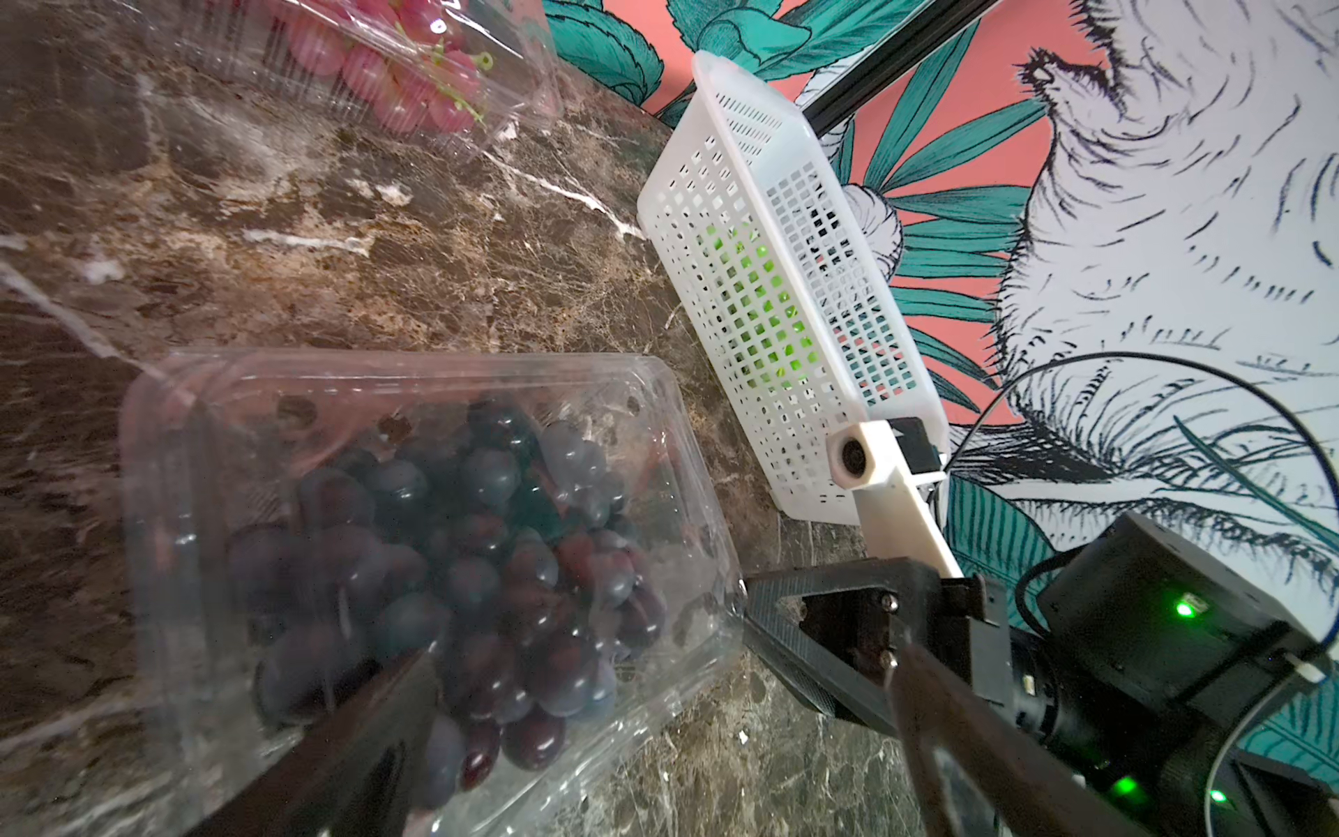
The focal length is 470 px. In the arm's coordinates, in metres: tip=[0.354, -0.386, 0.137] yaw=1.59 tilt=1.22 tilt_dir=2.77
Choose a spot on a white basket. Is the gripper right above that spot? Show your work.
White basket: at (750, 224)
Spot straight below the gripper: (412, 699)
Offset right in the image ≈ 0.101 m
Offset up in the image ≈ 0.243 m
Image right, in the arm's axes = (cos(yaw), sin(yaw)) = (cos(1.59), sin(1.59)) = (-0.019, 1.000)
Image up, in the arm's axes = (-sin(yaw), cos(yaw)) = (-1.000, -0.019)
Move = offset right × image right + offset up × image up = 0.101 × (-0.019, 1.000) + 0.243 × (-1.000, -0.019) = (-0.245, 0.096) m
Goal = tip + move = (0.354, -0.386) + (-0.245, 0.096) = (0.109, -0.290) m
Length of the move = √((-0.245)² + 0.096²) = 0.263 m
Lined up (within 0.02 m)? 0.263 ≥ 0.02, so no
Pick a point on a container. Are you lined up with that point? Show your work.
Container: at (439, 71)
Spot straight below the gripper: (412, 699)
Offset right in the image ≈ -0.074 m (measured parallel to the ground, though from here the point appears right of the landing spot)
Offset up in the image ≈ 0.216 m
Image right, in the arm's axes = (cos(yaw), sin(yaw)) = (cos(1.59), sin(1.59)) = (-0.019, 1.000)
Image up, in the arm's axes = (-sin(yaw), cos(yaw)) = (-1.000, -0.019)
Move = offset right × image right + offset up × image up = -0.074 × (-0.019, 1.000) + 0.216 × (-1.000, -0.019) = (-0.215, -0.078) m
Goal = tip + move = (0.354, -0.386) + (-0.215, -0.078) = (0.139, -0.464) m
Length of the move = √((-0.215)² + (-0.078)²) = 0.229 m
Lined up (within 0.02 m)? 0.229 ≥ 0.02, so no
